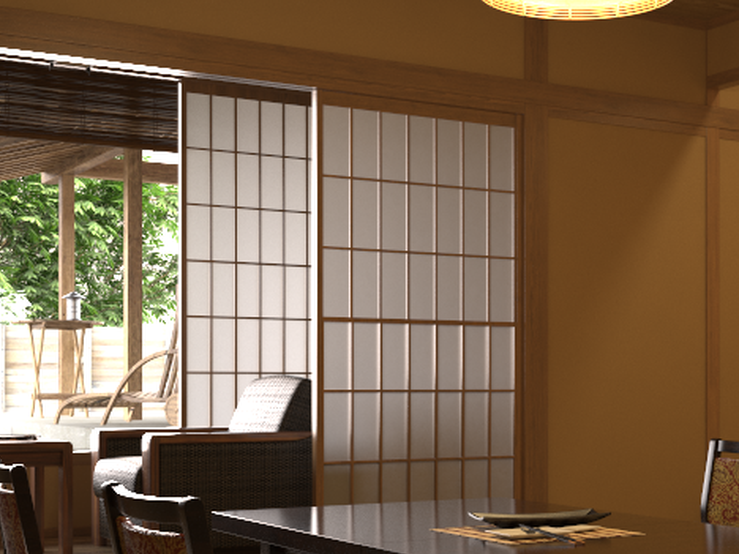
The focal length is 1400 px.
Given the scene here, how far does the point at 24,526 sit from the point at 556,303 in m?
3.43

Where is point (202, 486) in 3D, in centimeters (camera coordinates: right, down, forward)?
(-68, 87, 587)

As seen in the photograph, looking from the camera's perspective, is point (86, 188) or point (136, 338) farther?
point (86, 188)

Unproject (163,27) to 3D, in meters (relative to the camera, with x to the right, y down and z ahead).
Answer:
(-0.77, -0.94, 5.57)

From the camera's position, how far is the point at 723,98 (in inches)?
268

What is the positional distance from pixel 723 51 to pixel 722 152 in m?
0.49

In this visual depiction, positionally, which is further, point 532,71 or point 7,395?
point 7,395

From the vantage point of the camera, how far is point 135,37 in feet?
18.0

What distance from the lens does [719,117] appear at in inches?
266

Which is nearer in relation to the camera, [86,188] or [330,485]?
[330,485]

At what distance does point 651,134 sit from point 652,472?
160 cm

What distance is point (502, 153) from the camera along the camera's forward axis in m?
9.97

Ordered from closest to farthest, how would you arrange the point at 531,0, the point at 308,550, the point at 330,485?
the point at 308,550, the point at 531,0, the point at 330,485

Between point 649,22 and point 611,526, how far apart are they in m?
3.62

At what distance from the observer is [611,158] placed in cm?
648

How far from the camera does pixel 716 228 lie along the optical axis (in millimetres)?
6718

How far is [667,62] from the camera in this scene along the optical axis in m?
6.66

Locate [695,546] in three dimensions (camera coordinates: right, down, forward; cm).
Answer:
(74, 62, 312)

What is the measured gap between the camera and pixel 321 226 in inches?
229

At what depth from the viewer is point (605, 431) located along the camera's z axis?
20.9 ft

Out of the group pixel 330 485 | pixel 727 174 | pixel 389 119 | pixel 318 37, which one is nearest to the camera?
pixel 318 37

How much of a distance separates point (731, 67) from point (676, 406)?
164 centimetres

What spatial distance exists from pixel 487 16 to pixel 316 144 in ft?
3.35
